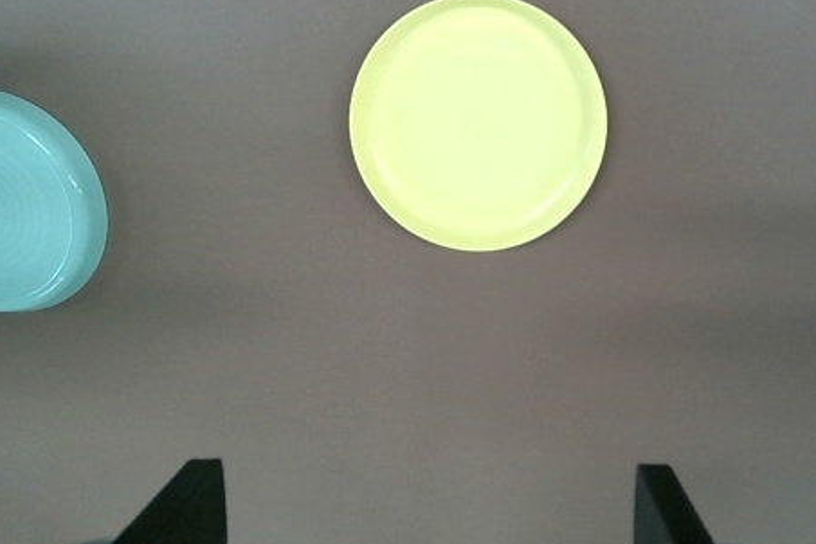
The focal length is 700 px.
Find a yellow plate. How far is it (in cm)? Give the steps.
Pixel: (480, 121)
Edge pixels: (348, 122), (607, 122)
Apparent size = 607 − 348 = 259 px
True size ≈ 18.8 cm
Distance = focal length × true size ÷ apparent size = 700 × 18.8 ÷ 259 = 50.8 cm
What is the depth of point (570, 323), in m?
0.553
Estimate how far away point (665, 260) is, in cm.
53.7
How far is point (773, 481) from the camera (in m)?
0.577
